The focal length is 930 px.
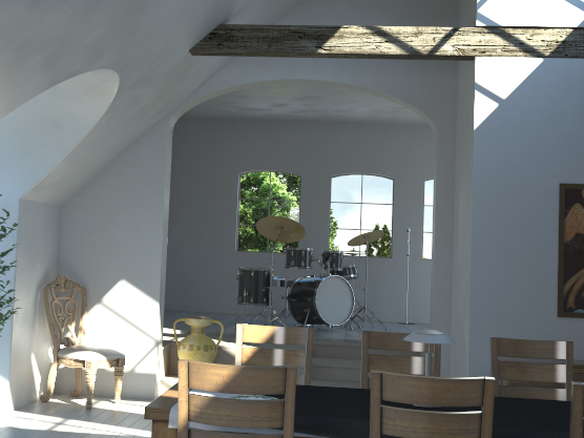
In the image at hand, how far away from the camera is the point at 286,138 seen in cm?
1409

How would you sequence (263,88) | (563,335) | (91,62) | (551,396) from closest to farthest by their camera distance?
1. (551,396)
2. (91,62)
3. (563,335)
4. (263,88)

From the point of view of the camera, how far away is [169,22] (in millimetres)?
6808

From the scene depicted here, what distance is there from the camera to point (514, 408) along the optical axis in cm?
460

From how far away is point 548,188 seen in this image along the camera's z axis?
295 inches

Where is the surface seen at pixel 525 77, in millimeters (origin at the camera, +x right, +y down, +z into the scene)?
(1866, -1137, 7538)

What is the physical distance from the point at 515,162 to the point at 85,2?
373 cm

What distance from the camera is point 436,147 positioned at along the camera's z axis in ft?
29.2

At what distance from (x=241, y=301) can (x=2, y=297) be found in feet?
15.4

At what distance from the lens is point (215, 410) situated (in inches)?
143

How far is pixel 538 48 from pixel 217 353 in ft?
14.3

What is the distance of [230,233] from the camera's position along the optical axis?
46.2 ft

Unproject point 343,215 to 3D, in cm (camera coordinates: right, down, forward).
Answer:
(78, -5, 1411)

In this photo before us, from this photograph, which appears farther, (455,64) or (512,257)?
(455,64)

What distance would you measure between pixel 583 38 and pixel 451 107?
158 cm

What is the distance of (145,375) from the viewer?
29.2 feet

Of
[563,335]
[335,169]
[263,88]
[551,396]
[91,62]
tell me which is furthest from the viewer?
[335,169]

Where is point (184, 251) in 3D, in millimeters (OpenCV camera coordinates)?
(-1637, 494, 14116)

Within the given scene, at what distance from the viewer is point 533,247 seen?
7.48 metres

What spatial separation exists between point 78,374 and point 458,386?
5.88m

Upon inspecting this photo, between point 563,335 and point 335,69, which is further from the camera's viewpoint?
point 335,69

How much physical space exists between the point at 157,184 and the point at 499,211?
3.30 metres

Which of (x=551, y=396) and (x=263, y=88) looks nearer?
(x=551, y=396)
